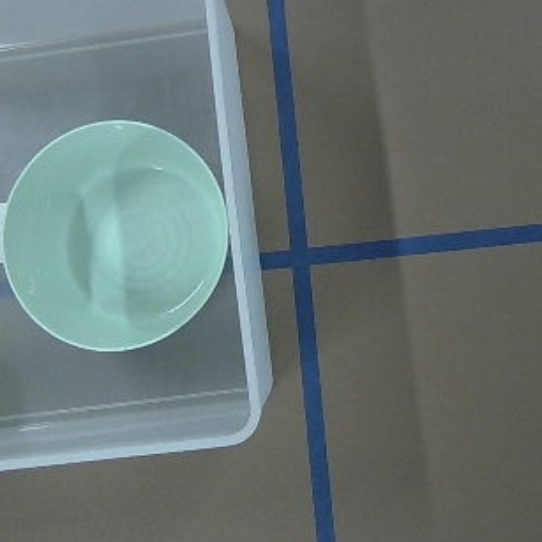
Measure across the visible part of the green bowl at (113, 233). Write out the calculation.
Actual size: about 12.2 cm
Edge pixels: (115, 120), (115, 350)
Size in pixels = 350 - 120 = 230 px
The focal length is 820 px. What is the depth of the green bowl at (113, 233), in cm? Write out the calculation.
Depth = focal length * actual size / size in pixels = 820 * 12.2 / 230 = 43.5 cm
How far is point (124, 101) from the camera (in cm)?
48.1
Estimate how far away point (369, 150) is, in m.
0.469
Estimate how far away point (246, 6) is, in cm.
48.1
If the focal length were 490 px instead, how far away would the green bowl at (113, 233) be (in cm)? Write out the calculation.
Depth = focal length * actual size / size in pixels = 490 * 12.2 / 230 = 26.0 cm
